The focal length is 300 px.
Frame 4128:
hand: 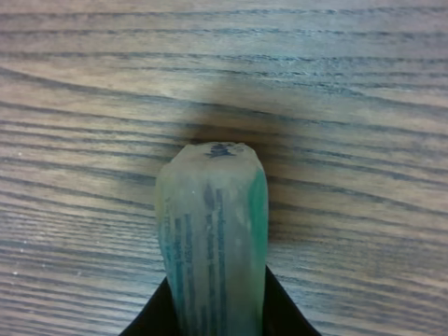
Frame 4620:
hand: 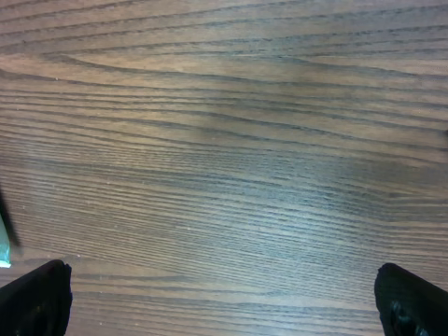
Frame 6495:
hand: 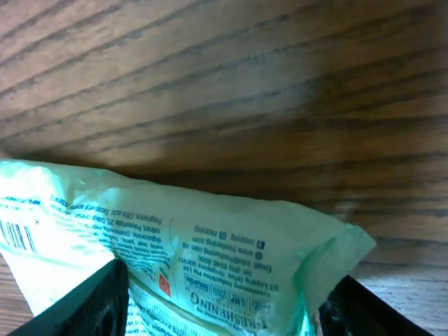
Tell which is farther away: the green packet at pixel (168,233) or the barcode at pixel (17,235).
the barcode

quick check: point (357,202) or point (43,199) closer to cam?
point (357,202)

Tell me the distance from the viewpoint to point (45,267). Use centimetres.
12.2cm

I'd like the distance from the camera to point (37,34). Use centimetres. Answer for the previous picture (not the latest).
18.3cm

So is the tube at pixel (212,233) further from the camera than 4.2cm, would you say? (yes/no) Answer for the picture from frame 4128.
yes

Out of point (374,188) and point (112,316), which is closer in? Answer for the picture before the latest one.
point (374,188)

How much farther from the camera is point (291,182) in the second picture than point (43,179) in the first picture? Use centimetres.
6.1cm

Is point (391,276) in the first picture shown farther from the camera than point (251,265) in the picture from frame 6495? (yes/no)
yes

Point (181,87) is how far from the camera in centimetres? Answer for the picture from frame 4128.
11.2cm

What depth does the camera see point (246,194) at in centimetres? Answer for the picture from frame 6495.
9.1cm

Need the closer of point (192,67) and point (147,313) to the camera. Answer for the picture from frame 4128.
point (147,313)

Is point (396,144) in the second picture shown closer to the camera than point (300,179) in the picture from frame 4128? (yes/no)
no

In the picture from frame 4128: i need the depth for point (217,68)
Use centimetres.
11.0cm

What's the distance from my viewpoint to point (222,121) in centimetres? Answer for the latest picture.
8.4cm

